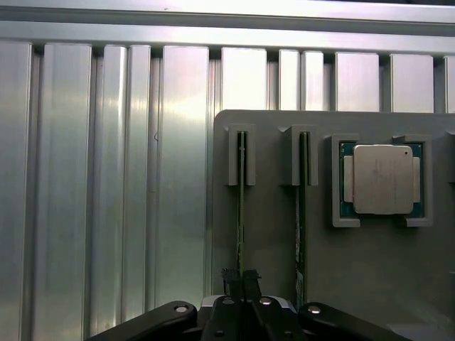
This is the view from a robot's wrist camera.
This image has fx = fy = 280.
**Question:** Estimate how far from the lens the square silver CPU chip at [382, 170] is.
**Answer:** 171 millimeters

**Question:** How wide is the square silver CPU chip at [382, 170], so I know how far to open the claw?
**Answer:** 38 millimeters

